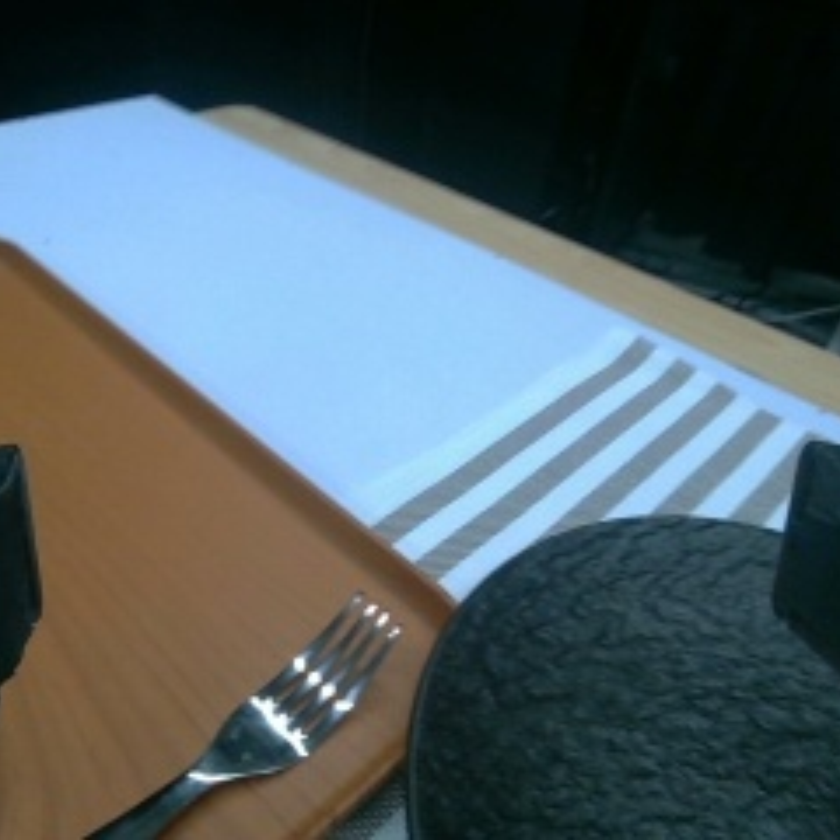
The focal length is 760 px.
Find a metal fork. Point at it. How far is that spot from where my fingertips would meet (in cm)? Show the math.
Where the fingertips would meet: pixel (398, 464), depth ≈ 11.2 cm
Metal fork: pixel (281, 726), depth ≈ 22.1 cm
Ahead = object depth - fingertip depth = 22.1 - 11.2 = 10.9 cm
Right of the fingertips ≈ -2.5 cm
Down from the fingertips ≈ 8.3 cm
Distance = sqrt(ahead^2 + right^2 + down^2) = sqrt(10.9^2 + (-2.5)^2 + 8.3^2) = 13.9 cm
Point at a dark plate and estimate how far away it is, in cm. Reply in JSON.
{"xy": [635, 712], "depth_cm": 22.2}
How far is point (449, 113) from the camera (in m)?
1.698
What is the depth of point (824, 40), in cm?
156.8
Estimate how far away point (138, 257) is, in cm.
45.1
